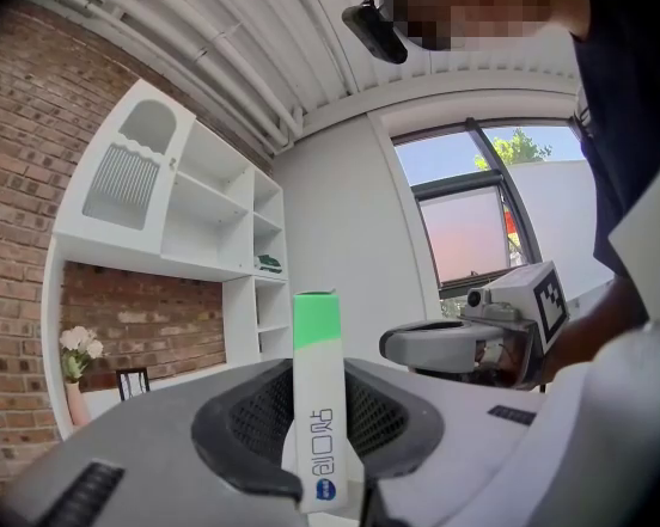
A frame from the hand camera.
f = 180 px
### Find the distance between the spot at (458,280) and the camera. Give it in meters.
Maybe 1.242 m.

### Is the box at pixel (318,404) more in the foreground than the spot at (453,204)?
Yes.

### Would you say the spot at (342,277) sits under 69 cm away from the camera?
No.

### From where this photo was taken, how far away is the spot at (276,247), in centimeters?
The camera is 112.6 cm from the spot at (276,247).

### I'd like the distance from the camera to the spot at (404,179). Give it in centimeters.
The depth is 124.3 cm.

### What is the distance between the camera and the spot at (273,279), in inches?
Somewhere near 37.5 in.

